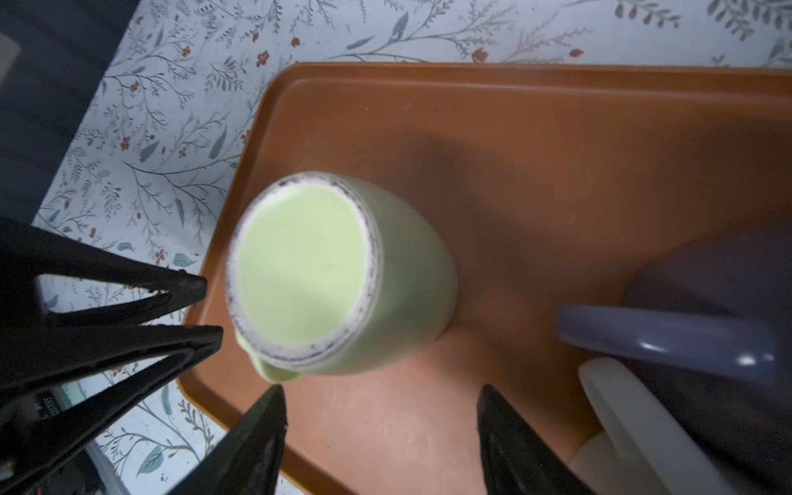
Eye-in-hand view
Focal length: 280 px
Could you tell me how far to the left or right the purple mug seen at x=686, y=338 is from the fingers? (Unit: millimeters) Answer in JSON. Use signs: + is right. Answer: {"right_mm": 88}
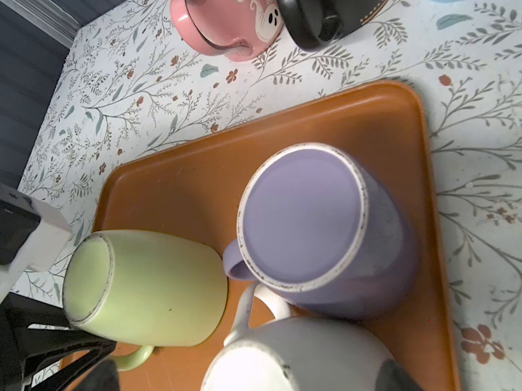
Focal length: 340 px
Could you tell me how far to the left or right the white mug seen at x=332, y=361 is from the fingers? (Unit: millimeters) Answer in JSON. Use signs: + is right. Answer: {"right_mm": 38}
